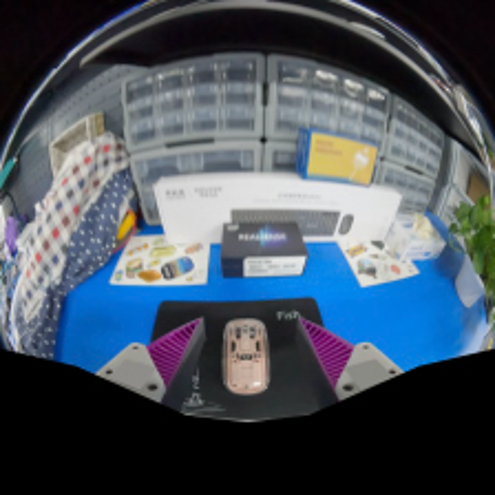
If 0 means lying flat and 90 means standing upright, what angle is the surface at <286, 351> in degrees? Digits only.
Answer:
1
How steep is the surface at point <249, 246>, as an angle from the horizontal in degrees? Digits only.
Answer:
4
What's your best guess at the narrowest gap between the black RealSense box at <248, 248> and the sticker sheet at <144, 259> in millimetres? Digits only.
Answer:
32
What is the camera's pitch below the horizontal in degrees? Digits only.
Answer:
42
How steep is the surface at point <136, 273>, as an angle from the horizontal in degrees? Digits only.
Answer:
1
